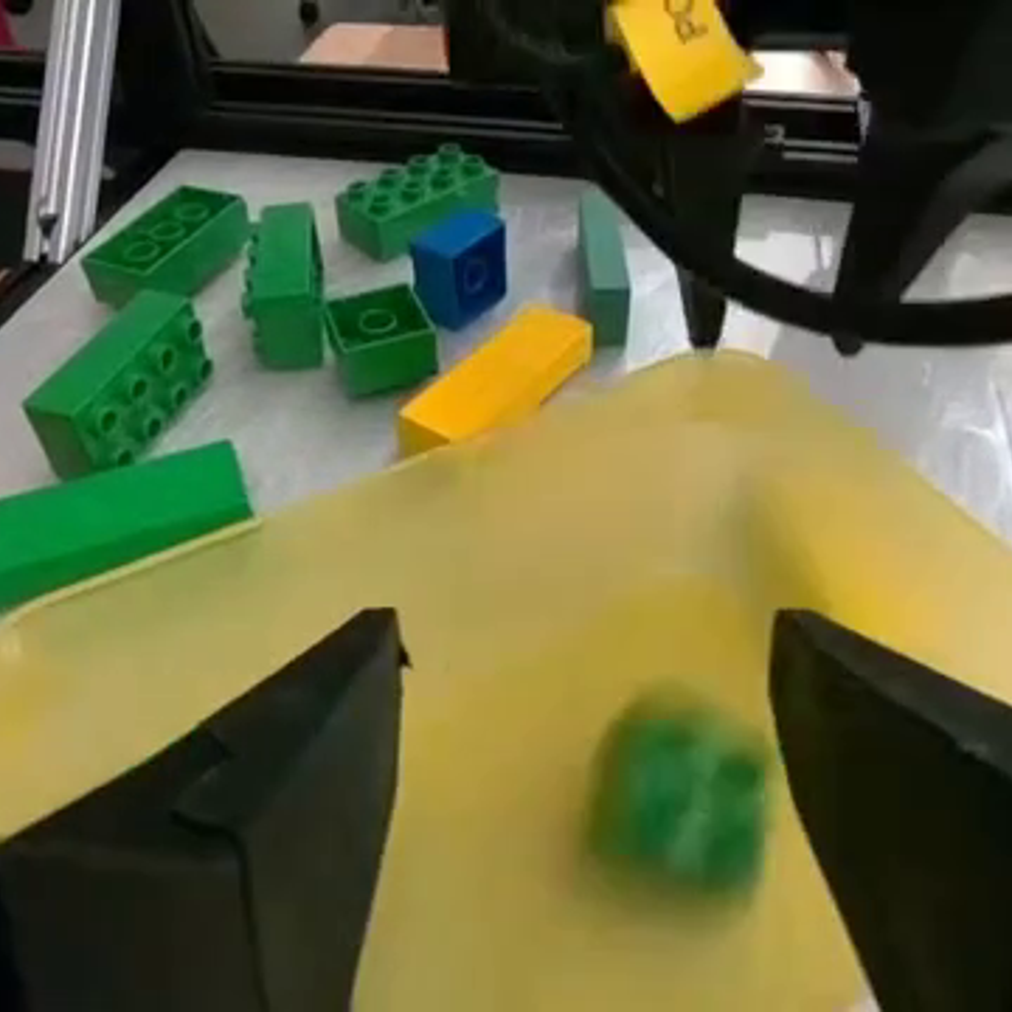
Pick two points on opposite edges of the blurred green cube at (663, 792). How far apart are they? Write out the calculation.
Actual size ≈ 3.7 cm
Opposite edges: (593, 786), (767, 801)
Size in pixels = √((767 − 593)² + (801 − 786)²) = 175 px
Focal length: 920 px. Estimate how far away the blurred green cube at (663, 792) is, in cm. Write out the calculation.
Distance from the camera = focal length × actual size ÷ size in pixels = 920 × 3.7 ÷ 175 = 19.5 cm
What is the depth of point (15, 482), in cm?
28.7
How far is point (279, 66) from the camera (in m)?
0.47
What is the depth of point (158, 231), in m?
0.35
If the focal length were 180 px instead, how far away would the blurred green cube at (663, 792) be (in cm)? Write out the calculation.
Distance from the camera = focal length × actual size ÷ size in pixels = 180 × 3.7 ÷ 175 = 3.8 cm
